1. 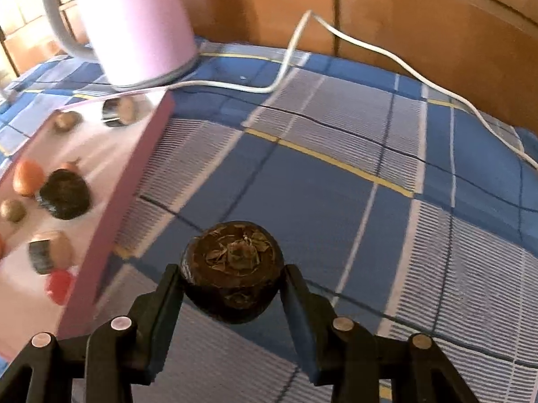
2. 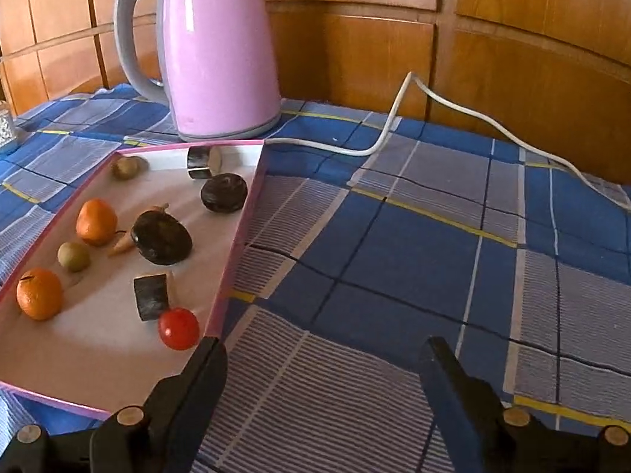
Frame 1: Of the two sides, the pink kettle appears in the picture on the left.
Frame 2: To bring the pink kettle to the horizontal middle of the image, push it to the right.
